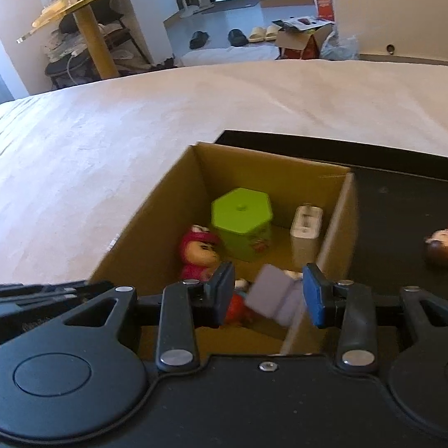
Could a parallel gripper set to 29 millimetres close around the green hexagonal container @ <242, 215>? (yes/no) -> no
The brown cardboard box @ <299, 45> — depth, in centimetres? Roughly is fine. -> approx. 124 centimetres
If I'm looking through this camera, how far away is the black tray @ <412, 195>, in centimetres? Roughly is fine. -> approx. 29 centimetres
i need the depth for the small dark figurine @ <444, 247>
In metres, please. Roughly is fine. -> approx. 0.22 metres
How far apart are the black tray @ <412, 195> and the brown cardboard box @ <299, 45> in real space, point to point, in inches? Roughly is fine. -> approx. 45 inches
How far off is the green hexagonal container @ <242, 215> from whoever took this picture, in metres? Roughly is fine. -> approx. 0.24 metres
